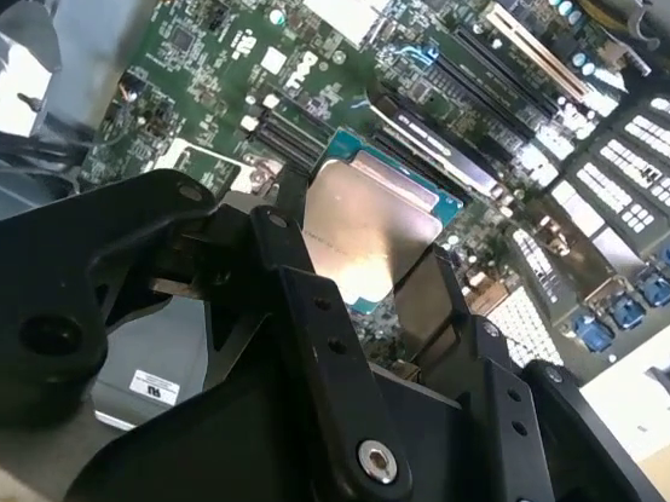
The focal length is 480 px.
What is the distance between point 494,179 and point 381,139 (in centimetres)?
8.5

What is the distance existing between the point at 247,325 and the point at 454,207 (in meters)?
0.077

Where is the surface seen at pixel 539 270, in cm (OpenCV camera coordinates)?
(13.6, 1.3, 31.4)

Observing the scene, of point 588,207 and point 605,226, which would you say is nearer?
point 605,226

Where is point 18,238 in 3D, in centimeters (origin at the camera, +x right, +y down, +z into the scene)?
(-4.8, -0.2, 7.3)

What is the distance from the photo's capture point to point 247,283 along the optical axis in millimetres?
101

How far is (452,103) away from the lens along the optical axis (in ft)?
1.039

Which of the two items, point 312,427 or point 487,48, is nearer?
point 312,427

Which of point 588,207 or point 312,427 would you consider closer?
point 312,427

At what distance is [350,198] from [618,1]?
225 millimetres

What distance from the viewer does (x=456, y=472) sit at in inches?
2.97

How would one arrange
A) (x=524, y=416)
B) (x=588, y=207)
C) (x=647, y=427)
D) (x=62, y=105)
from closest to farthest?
(x=524, y=416) → (x=588, y=207) → (x=62, y=105) → (x=647, y=427)

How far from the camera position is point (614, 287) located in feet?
0.865

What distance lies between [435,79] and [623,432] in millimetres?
480

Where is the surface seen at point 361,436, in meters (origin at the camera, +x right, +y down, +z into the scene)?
(0.004, 0.025, 0.065)

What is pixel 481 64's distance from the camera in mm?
302

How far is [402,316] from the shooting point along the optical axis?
148 millimetres

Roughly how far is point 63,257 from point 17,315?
0.014m

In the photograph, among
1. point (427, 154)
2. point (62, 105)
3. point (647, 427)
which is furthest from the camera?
point (647, 427)

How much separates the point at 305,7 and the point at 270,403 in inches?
10.82

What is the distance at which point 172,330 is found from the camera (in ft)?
1.153

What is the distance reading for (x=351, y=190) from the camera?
137 mm

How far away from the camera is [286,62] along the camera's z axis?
1.005 ft
